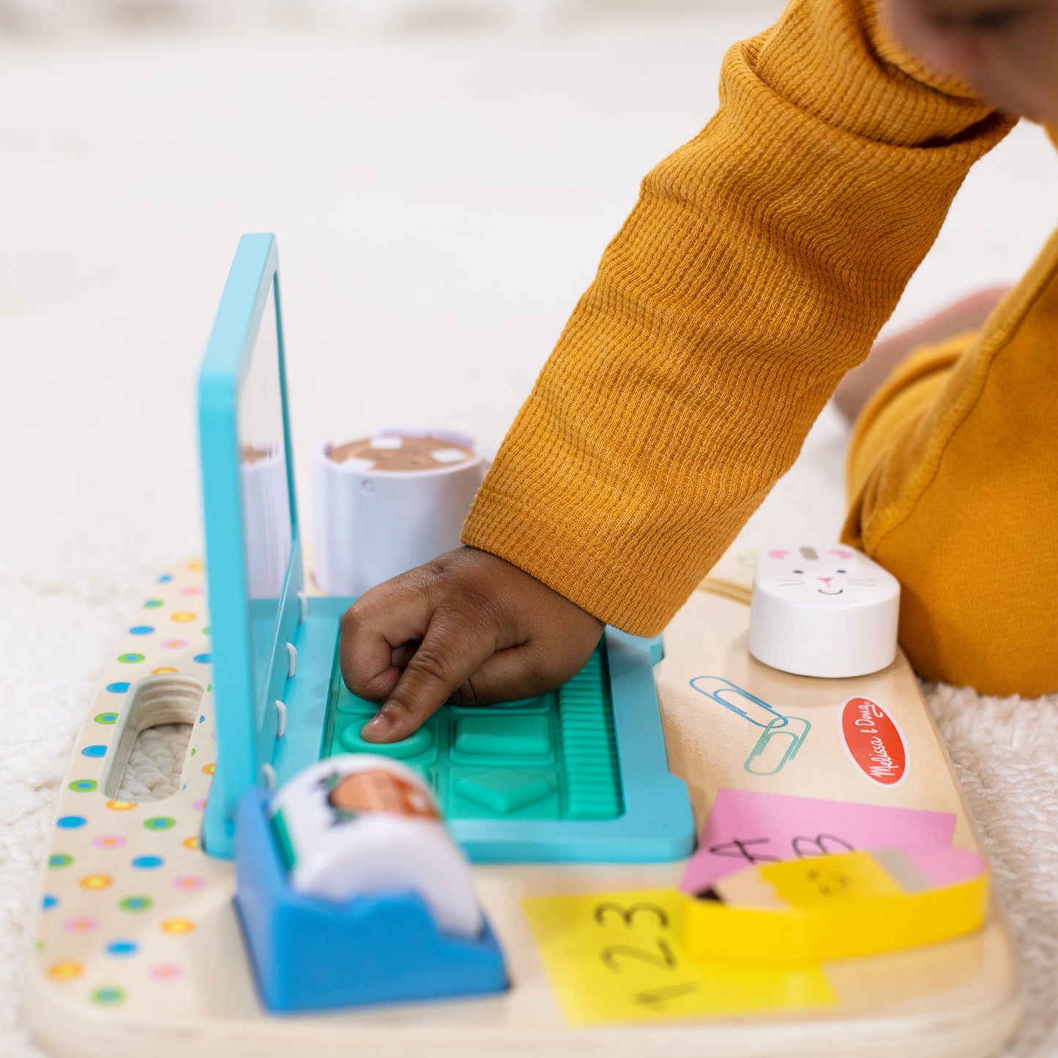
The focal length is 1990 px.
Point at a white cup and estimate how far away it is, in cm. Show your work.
Location: (387, 513)
Opposite edges: (315, 558), (480, 456)
Span in the image = sqrt((480 - 315)^2 + (558 - 456)^2) = 194 px
Actual span ≈ 8.1 cm
Distance from the camera = focal length * actual span / span in the image = 1990 * 8.1 / 194 = 83.1 cm
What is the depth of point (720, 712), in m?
0.75
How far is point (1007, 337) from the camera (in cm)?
79.9
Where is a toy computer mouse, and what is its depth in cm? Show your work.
Location: (823, 611)
Opposite edges: (753, 594), (895, 629)
Span in the image = sqrt((895 - 753)^2 + (629 - 594)^2) = 146 px
Actual span ≈ 5.8 cm
Distance from the camera = focal length * actual span / span in the image = 1990 * 5.8 / 146 = 79.1 cm
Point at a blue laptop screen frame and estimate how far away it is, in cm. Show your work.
Location: (228, 543)
Opposite edges: (228, 856), (244, 238)
Span in the image = sqrt((244 - 228)^2 + (856 - 238)^2) = 618 px
Actual span ≈ 19.3 cm
Distance from the camera = focal length * actual span / span in the image = 1990 * 19.3 / 618 = 62.1 cm
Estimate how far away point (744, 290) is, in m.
0.75
